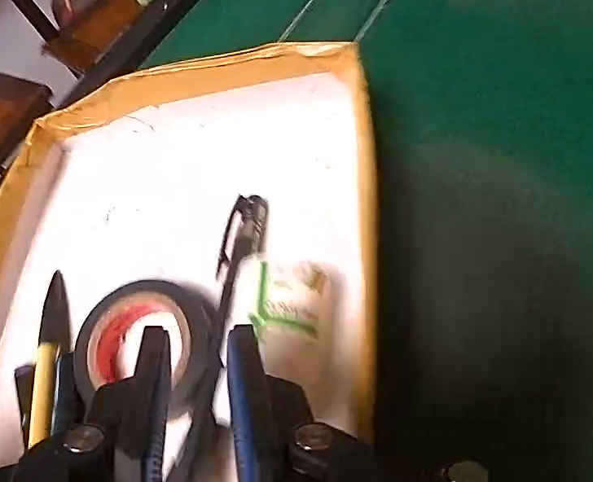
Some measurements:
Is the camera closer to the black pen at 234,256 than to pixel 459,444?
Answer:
No.
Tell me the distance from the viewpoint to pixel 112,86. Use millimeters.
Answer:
About 225 millimeters from the camera.
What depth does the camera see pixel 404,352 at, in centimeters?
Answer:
Looks like 18 centimeters.
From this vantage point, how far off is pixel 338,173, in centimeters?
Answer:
It's about 21 centimeters away.
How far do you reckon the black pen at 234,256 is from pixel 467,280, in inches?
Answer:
Somewhere around 4 inches.
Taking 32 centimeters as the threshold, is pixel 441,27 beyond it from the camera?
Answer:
No.
